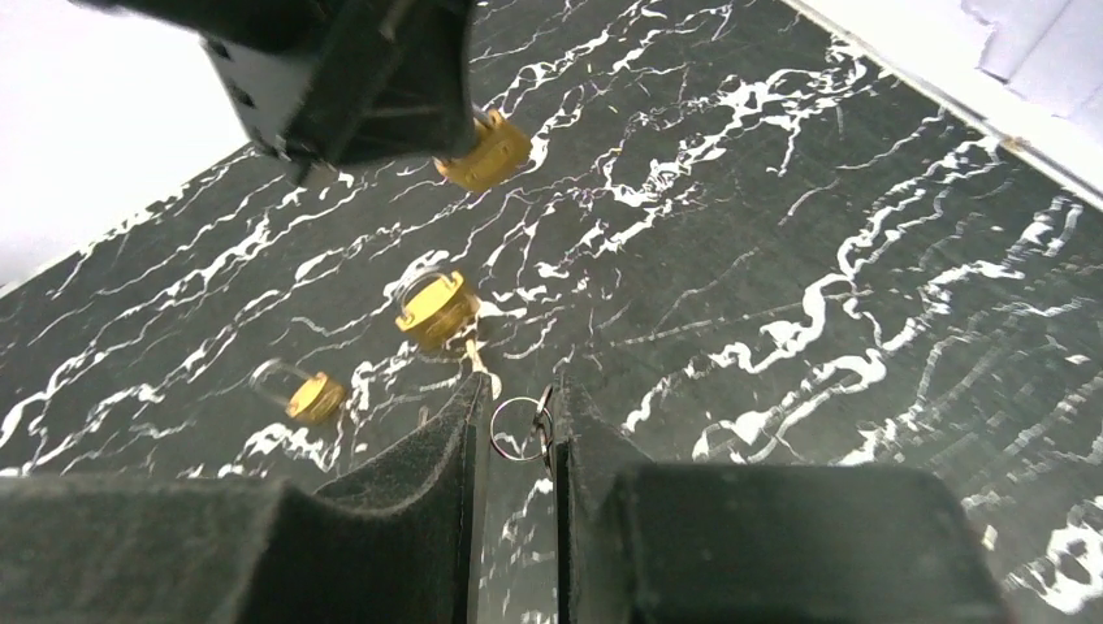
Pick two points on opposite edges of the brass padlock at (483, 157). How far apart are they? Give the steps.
Physical span ≈ 3.6 cm
Endpoints: (458, 184), (514, 126)
Span in the image = sqrt((514 - 458)^2 + (184 - 126)^2) = 81 px
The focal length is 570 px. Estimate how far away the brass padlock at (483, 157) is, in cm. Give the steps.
Depth = focal length * physical span / span in the image = 570 * 3.6 / 81 = 25.3 cm
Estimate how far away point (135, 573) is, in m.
0.030
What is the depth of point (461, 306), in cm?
35.3
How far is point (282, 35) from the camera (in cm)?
13.2
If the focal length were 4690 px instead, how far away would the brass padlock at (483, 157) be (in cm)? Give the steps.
Depth = focal length * physical span / span in the image = 4690 * 3.6 / 81 = 208.4 cm
